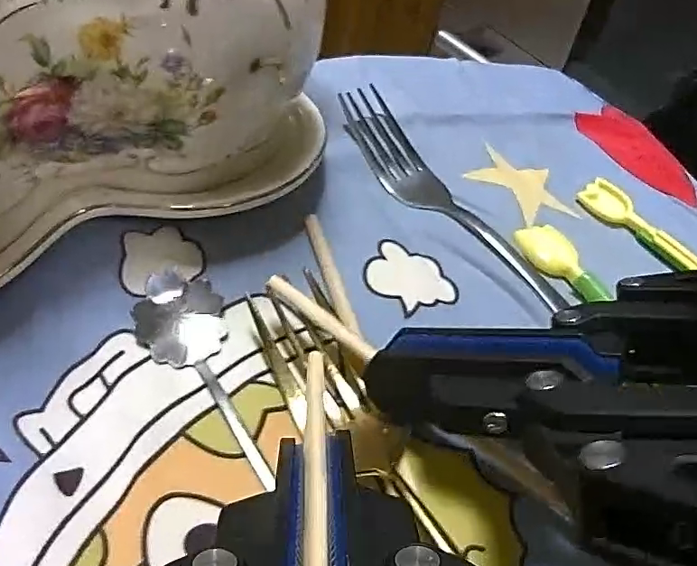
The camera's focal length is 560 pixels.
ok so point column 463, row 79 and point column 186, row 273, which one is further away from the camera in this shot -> point column 463, row 79
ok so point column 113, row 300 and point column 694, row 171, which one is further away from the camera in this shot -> point column 694, row 171
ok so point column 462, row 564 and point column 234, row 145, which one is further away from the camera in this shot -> point column 234, row 145
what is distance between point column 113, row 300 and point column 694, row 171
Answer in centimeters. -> 50.7 cm
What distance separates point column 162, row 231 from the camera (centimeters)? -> 17.9 cm
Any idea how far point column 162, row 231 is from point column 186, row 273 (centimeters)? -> 1.9 cm
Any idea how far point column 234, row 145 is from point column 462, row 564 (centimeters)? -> 12.8 cm
